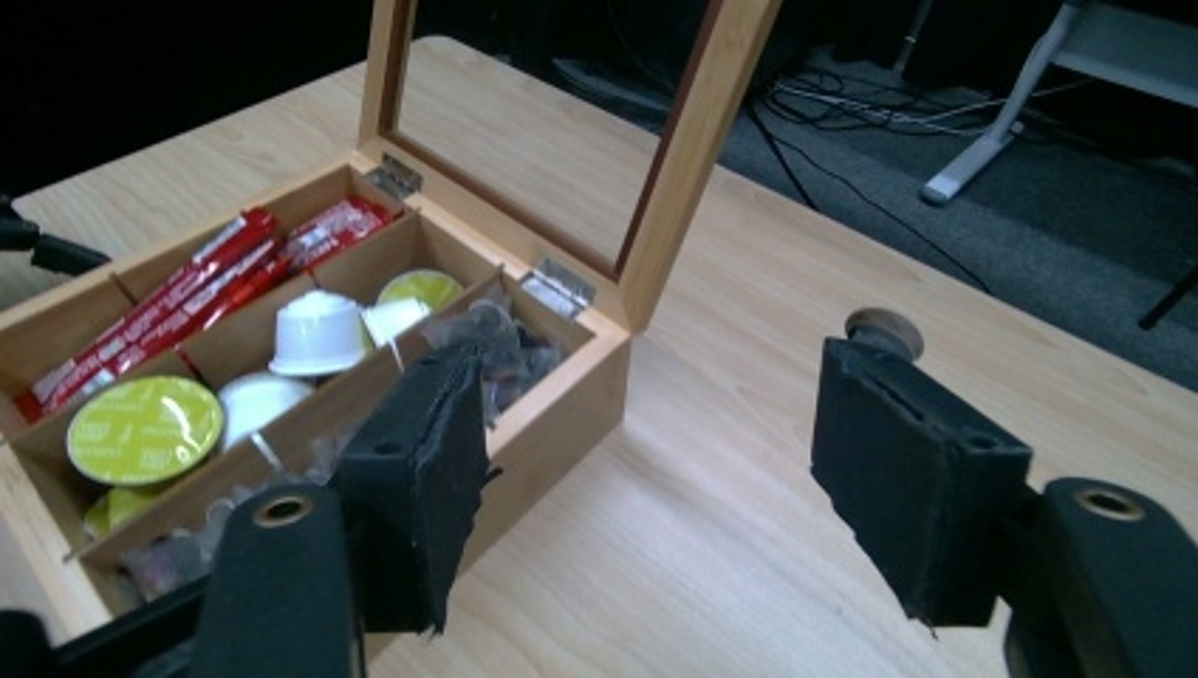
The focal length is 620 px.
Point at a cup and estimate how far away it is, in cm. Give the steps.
Pixel: (323, 343)
Edge pixels: (278, 333), (365, 333)
Apparent size = 365 - 278 = 87 px
Physical size ≈ 4.0 cm
Distance from the camera = focal length × physical size / apparent size = 620 × 4.0 / 87 = 28.5 cm
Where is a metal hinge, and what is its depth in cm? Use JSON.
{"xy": [560, 289], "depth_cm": 31.1}
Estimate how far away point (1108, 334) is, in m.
1.289
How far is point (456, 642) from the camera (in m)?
0.271
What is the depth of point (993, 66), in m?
1.835
